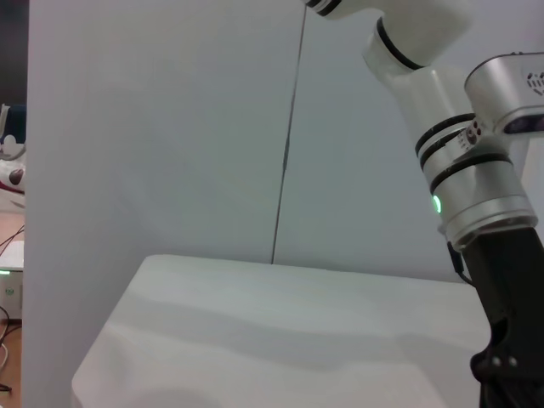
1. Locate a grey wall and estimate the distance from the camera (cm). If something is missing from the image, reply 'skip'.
(171, 127), 76.9 cm
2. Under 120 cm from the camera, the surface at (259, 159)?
yep
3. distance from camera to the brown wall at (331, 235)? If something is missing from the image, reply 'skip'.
skip
